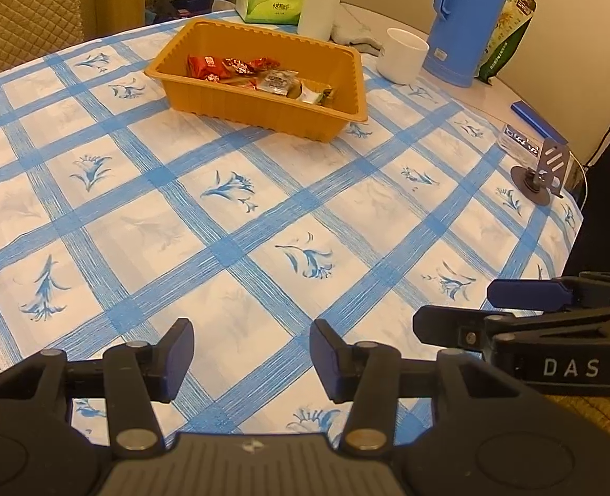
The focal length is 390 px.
Query: Checking: how far is pixel (283, 399) from my camera right now?
Result: About 29.9 centimetres.
Query: Please report the distance between the lens and pixel (80, 113).
Result: Depth: 43.4 centimetres.
Query: Which has the larger distance to the camera, pixel (222, 152) or pixel (203, 55)?
Result: Pixel (203, 55) is further.
Query: How far does the camera sit from pixel (53, 83)?
Result: I'd say 46.2 centimetres.
Query: Camera-to-pixel (513, 0) range?
Result: 70.8 centimetres.
